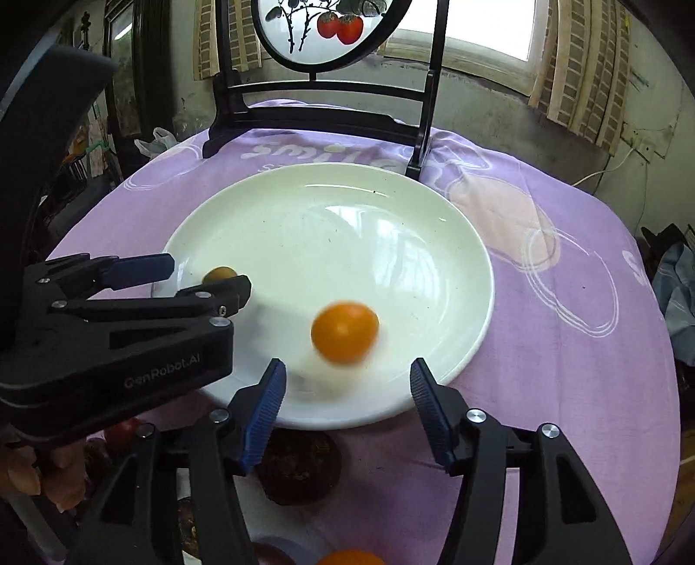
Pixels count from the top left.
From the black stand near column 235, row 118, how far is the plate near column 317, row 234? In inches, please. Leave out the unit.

13.8

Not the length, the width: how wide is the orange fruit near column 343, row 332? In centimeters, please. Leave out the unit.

3.4

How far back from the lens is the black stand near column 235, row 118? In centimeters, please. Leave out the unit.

37.5

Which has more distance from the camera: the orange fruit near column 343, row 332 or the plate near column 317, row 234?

plate

